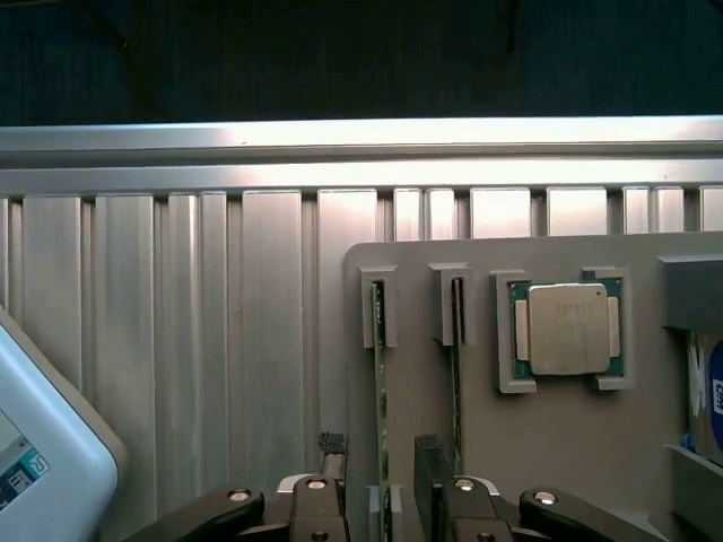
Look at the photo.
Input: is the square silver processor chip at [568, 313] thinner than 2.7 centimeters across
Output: no
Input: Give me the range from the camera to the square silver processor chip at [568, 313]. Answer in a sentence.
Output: The camera is separated from the square silver processor chip at [568, 313] by 20.9 centimeters.
